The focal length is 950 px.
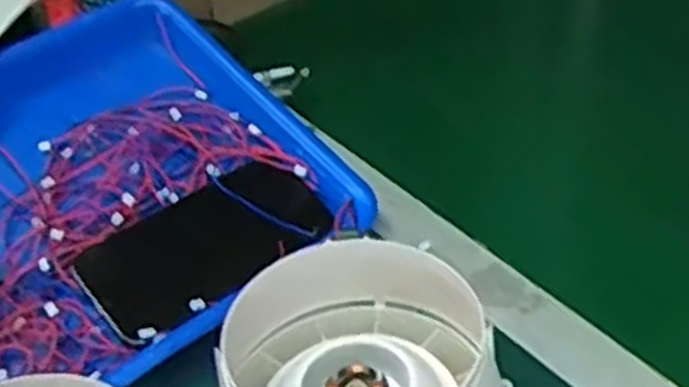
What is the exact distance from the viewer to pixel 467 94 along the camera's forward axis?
39.92 inches

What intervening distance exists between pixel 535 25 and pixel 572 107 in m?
0.098

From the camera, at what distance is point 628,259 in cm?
104.2

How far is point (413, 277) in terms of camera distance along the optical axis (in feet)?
1.524

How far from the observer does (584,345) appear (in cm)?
51.1

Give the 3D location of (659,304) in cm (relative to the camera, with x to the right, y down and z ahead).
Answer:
(34.9, 12.3, 103.3)

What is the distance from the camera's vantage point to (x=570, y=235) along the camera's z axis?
41.28 inches

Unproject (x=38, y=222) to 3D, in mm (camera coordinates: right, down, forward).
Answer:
(-179, 17, 573)

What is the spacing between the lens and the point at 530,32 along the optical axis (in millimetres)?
1008

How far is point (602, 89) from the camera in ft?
3.360

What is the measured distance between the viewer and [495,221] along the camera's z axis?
1048mm

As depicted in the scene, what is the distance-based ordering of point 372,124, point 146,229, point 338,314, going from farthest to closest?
1. point 372,124
2. point 146,229
3. point 338,314

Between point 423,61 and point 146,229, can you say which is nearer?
point 146,229

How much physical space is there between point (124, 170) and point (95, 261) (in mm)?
66

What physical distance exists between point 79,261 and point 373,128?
0.474 metres

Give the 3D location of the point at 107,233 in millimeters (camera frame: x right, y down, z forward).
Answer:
(-138, 23, 568)

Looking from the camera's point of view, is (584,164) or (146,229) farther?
(584,164)

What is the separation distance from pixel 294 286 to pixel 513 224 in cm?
62.9

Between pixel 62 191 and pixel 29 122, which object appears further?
pixel 29 122

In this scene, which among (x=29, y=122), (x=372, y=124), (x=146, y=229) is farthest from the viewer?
(x=372, y=124)

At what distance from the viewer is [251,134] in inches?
24.61

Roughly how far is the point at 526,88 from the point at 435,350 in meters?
0.605

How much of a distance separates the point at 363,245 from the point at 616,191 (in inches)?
25.93
